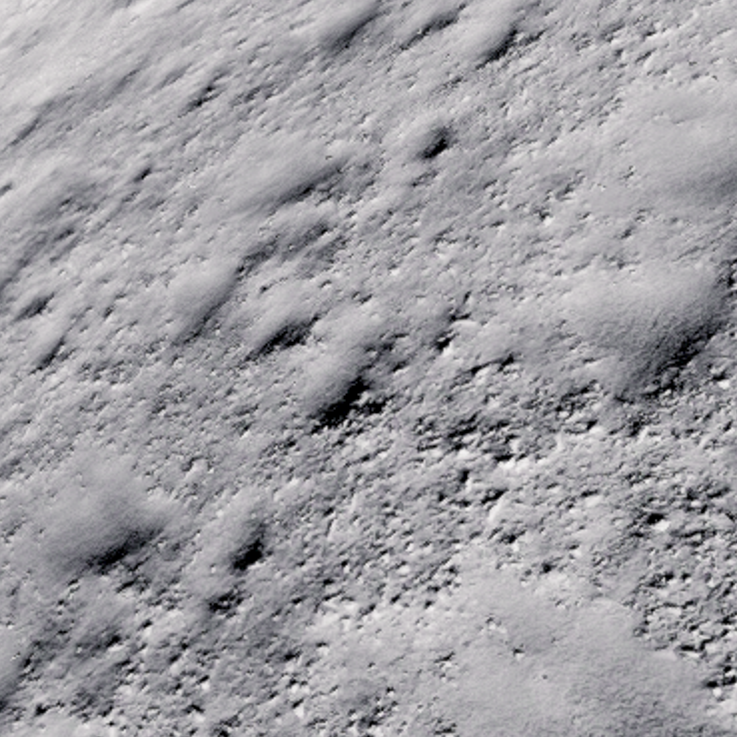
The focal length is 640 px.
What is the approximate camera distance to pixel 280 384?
214 inches

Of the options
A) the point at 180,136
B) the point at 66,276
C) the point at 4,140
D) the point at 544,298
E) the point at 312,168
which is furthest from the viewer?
the point at 4,140

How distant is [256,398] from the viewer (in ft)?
17.9

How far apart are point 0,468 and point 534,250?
5736 mm

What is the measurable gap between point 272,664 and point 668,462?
270cm

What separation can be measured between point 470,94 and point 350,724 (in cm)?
560

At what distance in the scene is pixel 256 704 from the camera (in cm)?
391

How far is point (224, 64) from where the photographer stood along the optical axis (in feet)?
29.3

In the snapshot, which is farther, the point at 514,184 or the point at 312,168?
the point at 312,168

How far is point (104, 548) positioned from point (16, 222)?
6.38 metres

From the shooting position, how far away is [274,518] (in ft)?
15.3

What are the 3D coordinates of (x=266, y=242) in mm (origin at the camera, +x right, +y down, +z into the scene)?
(-1080, -1291, 6595)

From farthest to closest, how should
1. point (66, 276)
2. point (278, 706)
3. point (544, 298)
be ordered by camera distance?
point (66, 276) → point (544, 298) → point (278, 706)

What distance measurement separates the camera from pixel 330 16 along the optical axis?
8.46m

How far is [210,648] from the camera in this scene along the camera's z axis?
4.26m

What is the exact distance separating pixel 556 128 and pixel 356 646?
14.8ft

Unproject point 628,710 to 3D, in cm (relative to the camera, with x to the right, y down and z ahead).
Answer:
(126, 170, 331)

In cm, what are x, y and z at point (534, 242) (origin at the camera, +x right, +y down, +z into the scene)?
(123, -95, 521)

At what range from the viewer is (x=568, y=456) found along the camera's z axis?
4.16 meters

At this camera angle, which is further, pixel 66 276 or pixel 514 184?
pixel 66 276

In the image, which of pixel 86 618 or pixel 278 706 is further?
pixel 86 618

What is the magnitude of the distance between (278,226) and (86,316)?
2.60 metres

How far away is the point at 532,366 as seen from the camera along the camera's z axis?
4.61 metres
